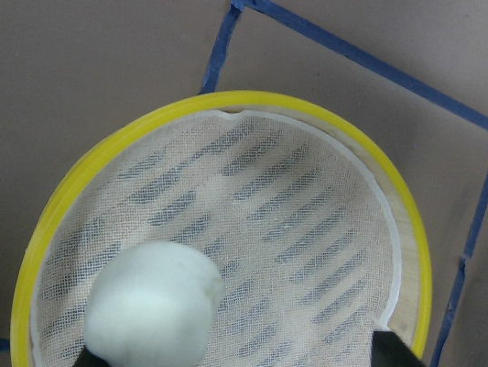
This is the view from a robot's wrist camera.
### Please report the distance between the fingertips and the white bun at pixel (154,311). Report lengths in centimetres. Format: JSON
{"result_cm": 3.5}

